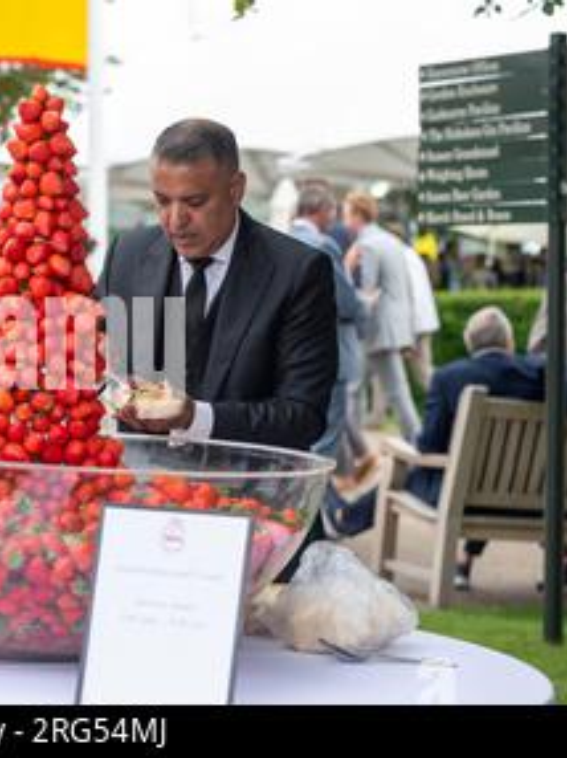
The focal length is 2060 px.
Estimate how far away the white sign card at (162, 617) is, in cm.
252.3
